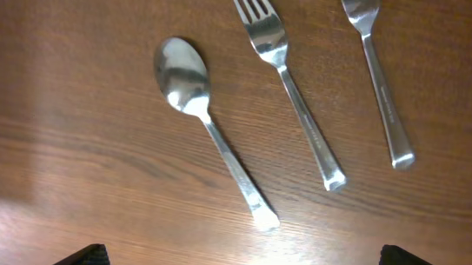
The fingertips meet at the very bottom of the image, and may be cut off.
left/right + up/down from the tool axis to the shiny metal spoon at column 180, row 69
(Unit: meters) Round it. Use signs: + is right and up. -> -0.05, +0.04
whats the distance to the fork at column 265, row 29 from the gripper fingers
(Unit: meters) Round it. -> 0.19
